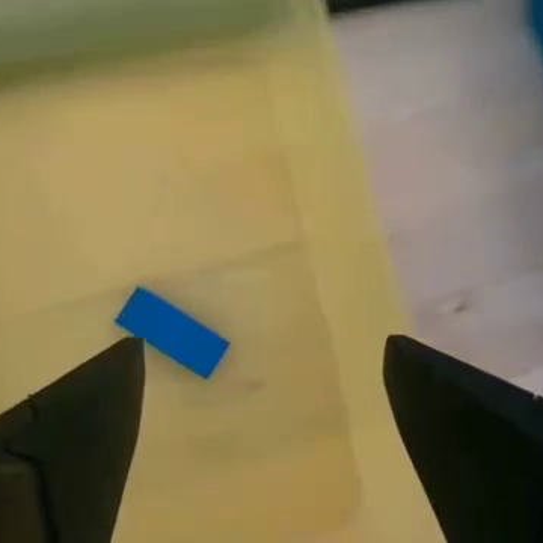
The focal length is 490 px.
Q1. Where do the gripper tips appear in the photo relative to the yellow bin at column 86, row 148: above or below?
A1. Below

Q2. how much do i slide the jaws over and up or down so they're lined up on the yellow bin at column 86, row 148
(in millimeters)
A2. Left by 76 millimetres, up by 33 millimetres

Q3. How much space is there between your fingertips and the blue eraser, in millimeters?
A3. Approx. 120 millimetres

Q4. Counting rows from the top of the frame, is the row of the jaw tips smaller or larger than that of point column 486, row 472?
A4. Smaller

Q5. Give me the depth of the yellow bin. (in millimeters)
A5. Approx. 236 millimetres

